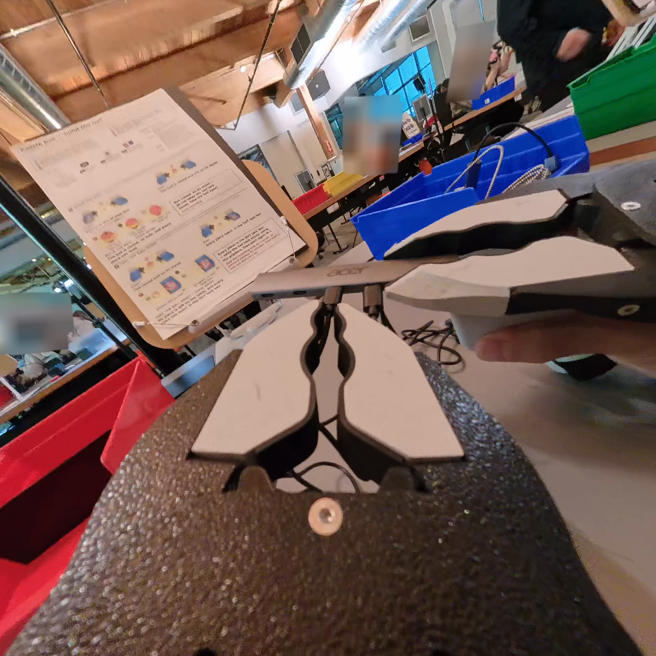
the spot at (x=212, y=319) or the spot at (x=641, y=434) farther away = the spot at (x=212, y=319)
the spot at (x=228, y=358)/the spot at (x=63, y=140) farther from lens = the spot at (x=63, y=140)
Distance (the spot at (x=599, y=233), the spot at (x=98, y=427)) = 23.3 inches
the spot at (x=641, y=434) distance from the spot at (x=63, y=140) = 32.1 inches
